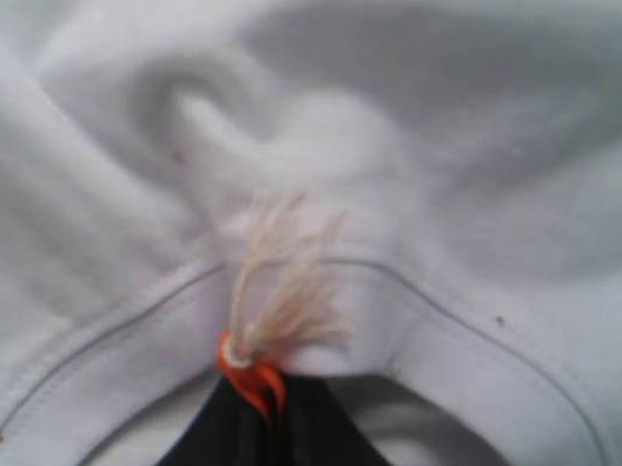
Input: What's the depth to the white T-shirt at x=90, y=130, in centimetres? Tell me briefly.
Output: The camera is 11.7 centimetres from the white T-shirt at x=90, y=130.
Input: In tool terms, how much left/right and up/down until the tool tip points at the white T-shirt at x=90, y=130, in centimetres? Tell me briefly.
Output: Shift it 3.7 centimetres to the left and 5.1 centimetres up.
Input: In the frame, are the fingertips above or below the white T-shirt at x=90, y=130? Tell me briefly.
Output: In the frame, the fingertips are below the white T-shirt at x=90, y=130.
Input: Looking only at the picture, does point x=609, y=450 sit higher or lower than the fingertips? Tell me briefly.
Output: Point x=609, y=450 is lower in the picture.
